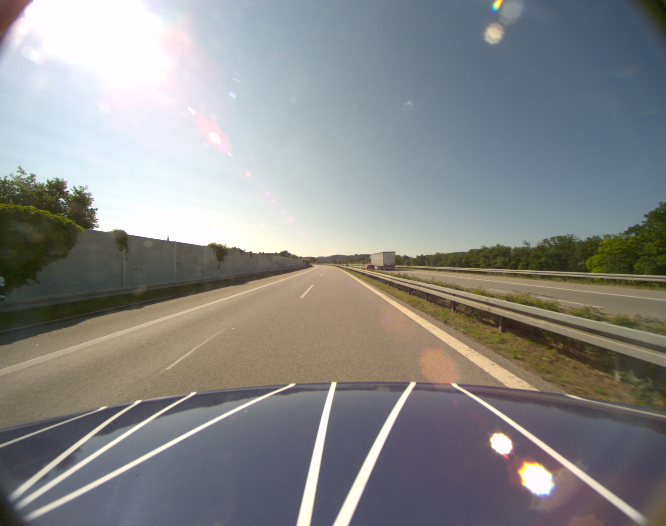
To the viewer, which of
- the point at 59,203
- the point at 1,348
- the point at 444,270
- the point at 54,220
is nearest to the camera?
the point at 1,348

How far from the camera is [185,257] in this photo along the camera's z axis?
1717 cm

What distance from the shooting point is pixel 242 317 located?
7.63 m

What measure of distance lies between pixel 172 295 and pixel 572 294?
69.2ft

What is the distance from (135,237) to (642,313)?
2203 centimetres

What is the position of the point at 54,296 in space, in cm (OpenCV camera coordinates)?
(-1073, 119, 897)

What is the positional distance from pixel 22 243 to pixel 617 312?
67.8 ft

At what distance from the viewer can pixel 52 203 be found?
44.3 feet

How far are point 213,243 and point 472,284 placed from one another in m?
22.5

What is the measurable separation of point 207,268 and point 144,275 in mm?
7051

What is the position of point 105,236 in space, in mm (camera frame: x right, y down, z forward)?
(-10809, -1360, 11059)

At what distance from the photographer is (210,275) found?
20.8m

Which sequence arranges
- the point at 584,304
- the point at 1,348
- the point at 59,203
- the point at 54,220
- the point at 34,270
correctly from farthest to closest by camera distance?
1. the point at 59,203
2. the point at 584,304
3. the point at 54,220
4. the point at 34,270
5. the point at 1,348

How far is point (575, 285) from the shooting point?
15356 mm

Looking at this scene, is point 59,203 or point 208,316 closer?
point 208,316

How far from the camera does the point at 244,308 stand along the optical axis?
9280 millimetres

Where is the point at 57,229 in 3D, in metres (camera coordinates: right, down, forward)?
(-10.41, -1.37, 8.80)

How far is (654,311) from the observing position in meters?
8.16

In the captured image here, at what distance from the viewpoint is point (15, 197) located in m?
13.2

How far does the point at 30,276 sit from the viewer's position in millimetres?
8029

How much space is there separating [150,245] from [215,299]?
6.08 meters

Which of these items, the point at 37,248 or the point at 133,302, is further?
the point at 133,302

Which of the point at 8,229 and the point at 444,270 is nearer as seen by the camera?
the point at 8,229
